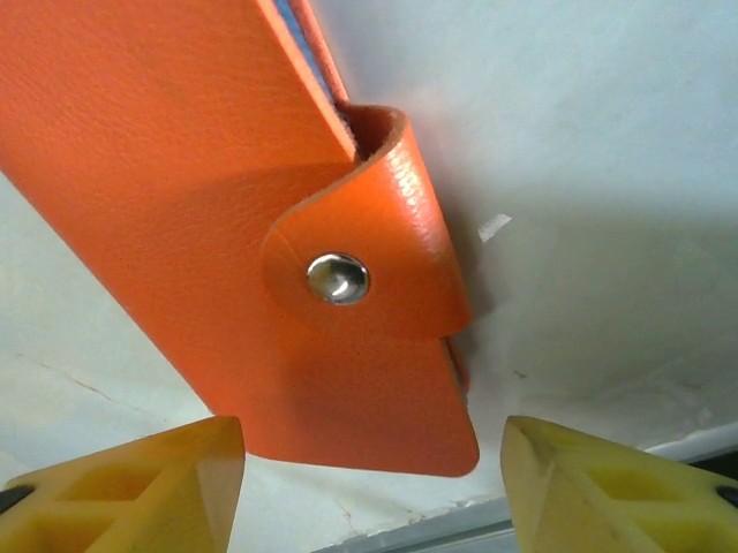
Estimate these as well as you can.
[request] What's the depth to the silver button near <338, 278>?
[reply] Its depth is about 6.9 centimetres.
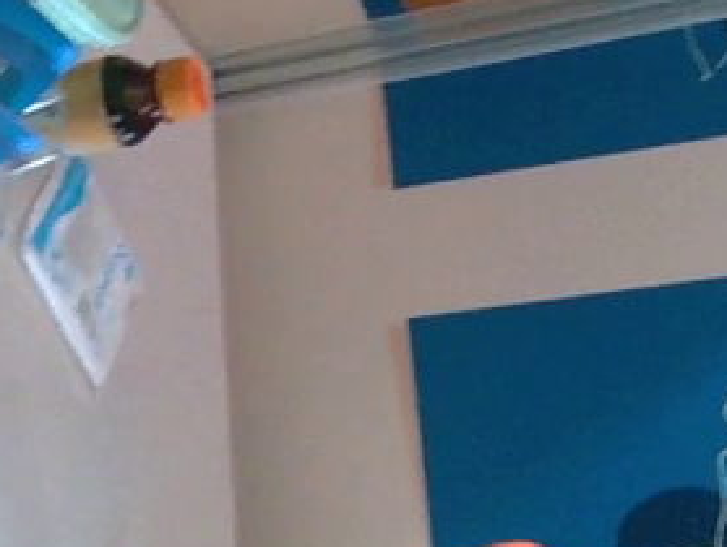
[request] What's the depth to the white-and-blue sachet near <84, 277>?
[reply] Its depth is about 54.2 centimetres.
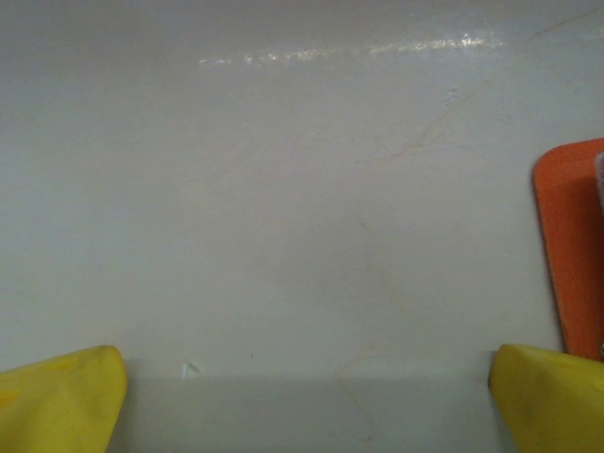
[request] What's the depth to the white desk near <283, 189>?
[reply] Its depth is about 9.9 centimetres.
